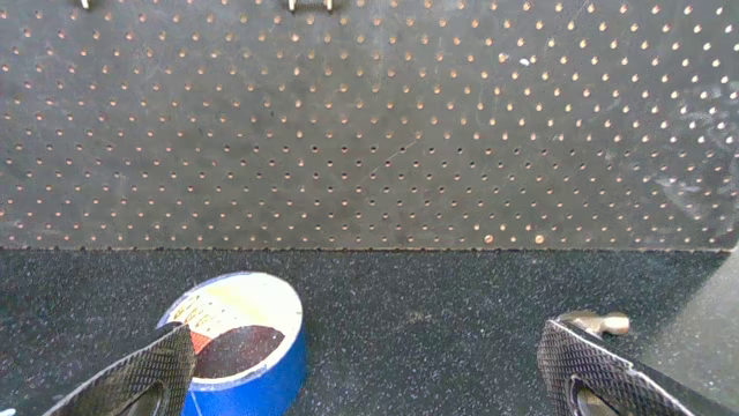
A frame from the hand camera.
<question>If the tape roll near (x=237, y=340) were pushed directly away from the centre of the photo, which way would it move in the image, left or right?</question>
<answer>left</answer>
<question>To get the tape roll near (x=237, y=340) more centred, should the arm rotate the camera a bit right?</question>
<answer>no</answer>
